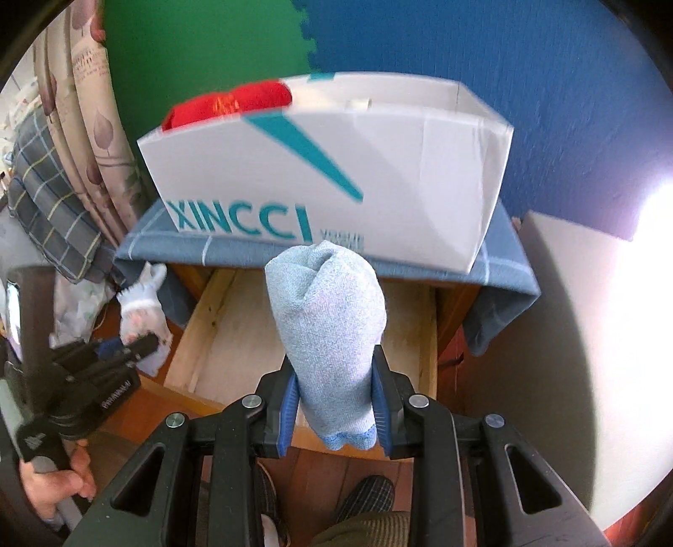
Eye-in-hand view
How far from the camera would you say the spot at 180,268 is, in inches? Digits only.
13.8
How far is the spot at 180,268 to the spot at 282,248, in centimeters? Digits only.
24.3
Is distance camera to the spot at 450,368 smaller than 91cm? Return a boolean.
true
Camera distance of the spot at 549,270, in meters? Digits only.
0.221
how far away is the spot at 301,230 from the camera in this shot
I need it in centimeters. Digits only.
18.8
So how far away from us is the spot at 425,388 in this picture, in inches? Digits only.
11.2
